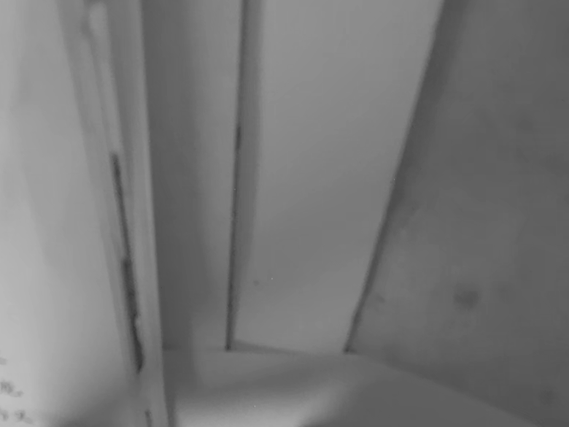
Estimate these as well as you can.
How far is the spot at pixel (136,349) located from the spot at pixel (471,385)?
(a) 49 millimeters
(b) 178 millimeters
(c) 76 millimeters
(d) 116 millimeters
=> a
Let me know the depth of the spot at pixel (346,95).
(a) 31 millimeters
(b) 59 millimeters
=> b
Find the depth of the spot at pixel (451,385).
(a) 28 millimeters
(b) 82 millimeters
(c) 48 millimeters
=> b
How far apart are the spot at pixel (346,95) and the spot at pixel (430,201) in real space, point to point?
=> 16 millimeters
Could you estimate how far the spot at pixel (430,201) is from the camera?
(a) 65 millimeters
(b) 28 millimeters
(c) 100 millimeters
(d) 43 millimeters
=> a
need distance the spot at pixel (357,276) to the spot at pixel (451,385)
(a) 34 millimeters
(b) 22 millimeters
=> b
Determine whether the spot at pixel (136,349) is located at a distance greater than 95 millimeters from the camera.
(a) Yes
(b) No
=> b
